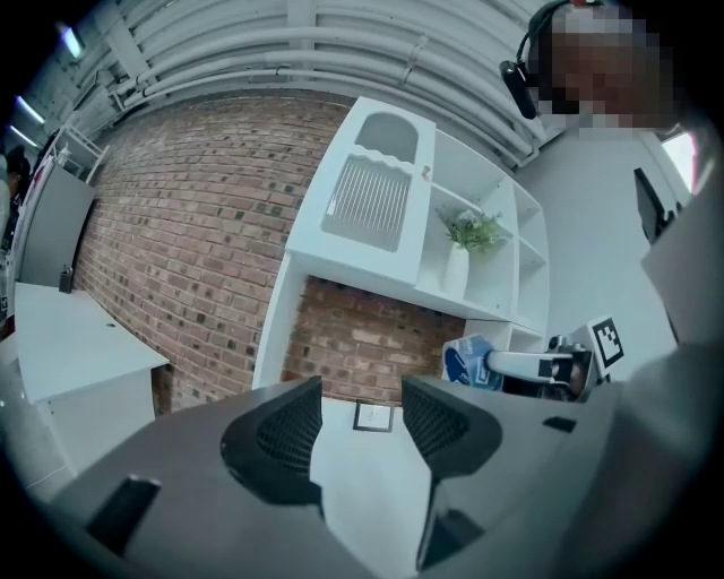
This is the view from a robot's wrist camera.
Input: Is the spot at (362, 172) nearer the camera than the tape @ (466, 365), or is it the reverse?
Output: The tape @ (466, 365)
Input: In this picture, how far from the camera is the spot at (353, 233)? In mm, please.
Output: 379 millimeters
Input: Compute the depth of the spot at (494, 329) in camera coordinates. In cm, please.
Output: 52.0 centimeters
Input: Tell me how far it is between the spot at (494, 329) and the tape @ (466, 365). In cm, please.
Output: 49.3 centimeters
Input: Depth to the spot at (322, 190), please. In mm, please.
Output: 370 millimeters
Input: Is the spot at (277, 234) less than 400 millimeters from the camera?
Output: No
